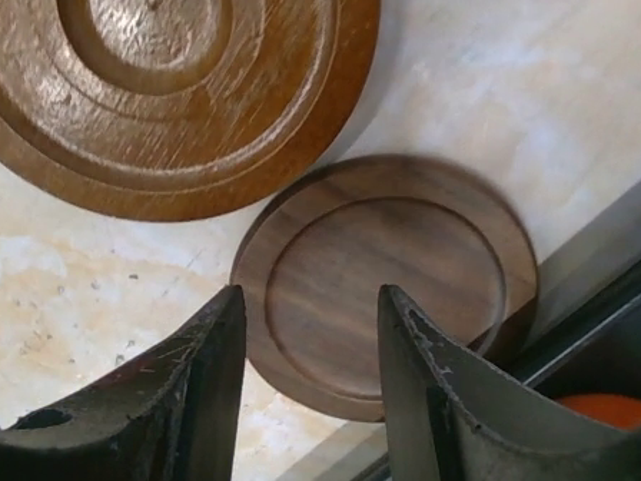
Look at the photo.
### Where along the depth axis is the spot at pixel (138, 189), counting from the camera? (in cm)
16.1 centimetres

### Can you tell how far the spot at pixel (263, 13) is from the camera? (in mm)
144 millimetres

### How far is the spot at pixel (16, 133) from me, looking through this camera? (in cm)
15.3 centimetres

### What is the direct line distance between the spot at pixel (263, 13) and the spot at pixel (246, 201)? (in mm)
47 millimetres

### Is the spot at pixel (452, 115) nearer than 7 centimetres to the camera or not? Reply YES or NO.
NO

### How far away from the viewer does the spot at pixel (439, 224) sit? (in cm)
17.1 centimetres

